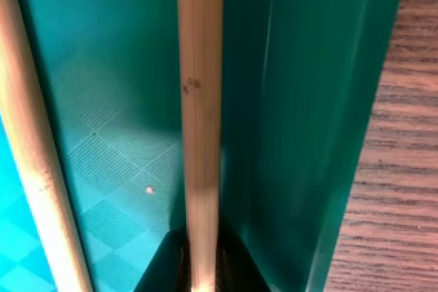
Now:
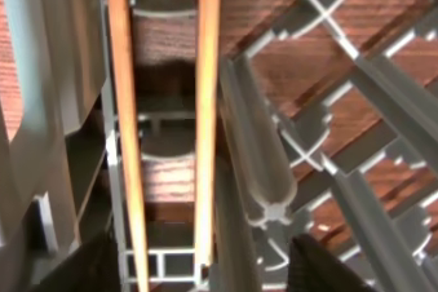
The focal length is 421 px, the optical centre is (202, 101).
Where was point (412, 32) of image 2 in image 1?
out of view
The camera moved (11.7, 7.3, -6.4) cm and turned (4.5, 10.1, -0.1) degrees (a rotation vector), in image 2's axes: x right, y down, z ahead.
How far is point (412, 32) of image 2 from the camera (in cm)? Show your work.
Same point in image 1: out of view, so can't triangulate
Depth ≈ 15.8 cm
